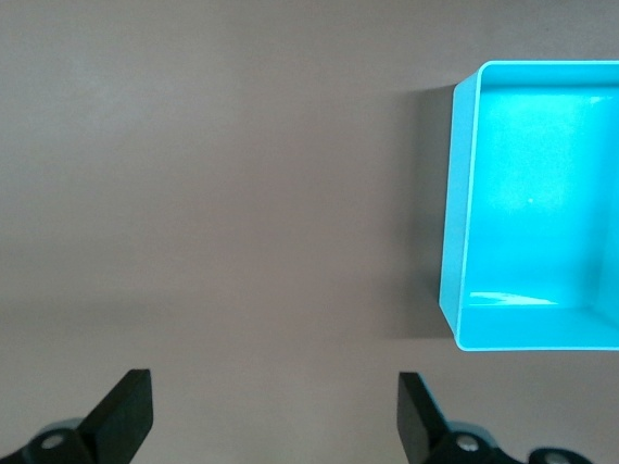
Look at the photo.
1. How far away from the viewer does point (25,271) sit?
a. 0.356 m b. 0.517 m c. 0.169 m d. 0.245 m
b
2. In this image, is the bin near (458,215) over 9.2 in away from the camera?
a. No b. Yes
b
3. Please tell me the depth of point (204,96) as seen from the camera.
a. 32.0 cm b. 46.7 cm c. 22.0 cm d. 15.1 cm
b
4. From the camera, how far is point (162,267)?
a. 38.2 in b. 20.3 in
b
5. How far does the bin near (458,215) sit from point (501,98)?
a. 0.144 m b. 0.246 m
a
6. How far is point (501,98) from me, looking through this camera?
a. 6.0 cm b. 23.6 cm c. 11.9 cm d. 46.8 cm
d
